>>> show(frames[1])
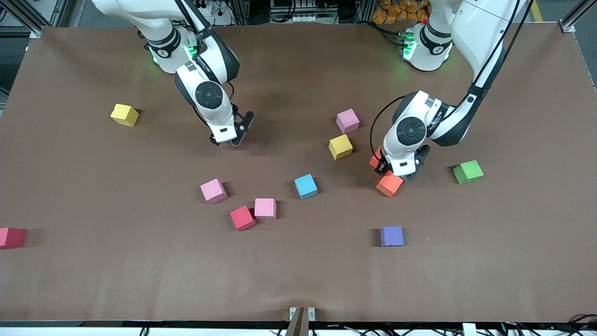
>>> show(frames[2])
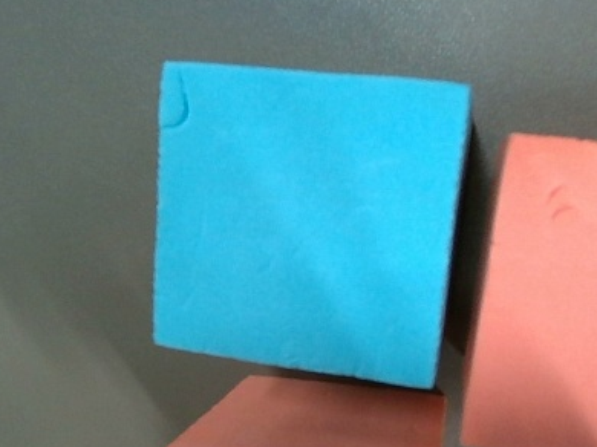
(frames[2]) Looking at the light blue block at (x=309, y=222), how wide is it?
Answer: The light blue block at (x=309, y=222) has a width of 60 mm.
